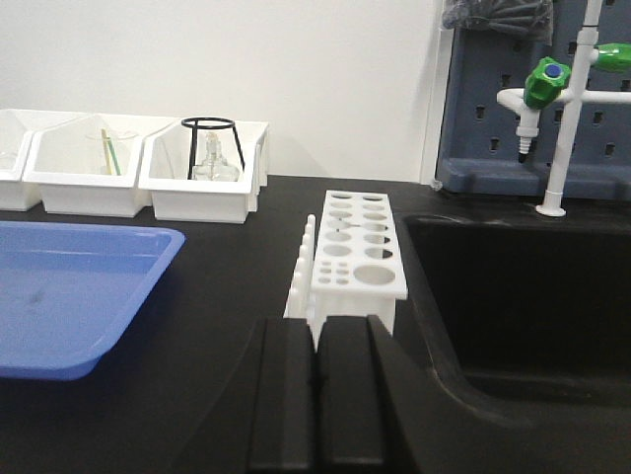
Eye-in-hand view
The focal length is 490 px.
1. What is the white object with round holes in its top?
It looks like a rack for holding tubes or vials.
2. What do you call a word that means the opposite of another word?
An antonym
3. how far away is the sink at (513, 287) from the camera in this shot
Round it.
78 cm
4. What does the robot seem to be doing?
It may be about to work with the things on the lab bench, but its exact task isn't clear.
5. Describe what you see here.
A dark gripper points over a black lab bench that has a blue tray, a white rack with holes, white bins at the back and a black sink with a green-handled tap.
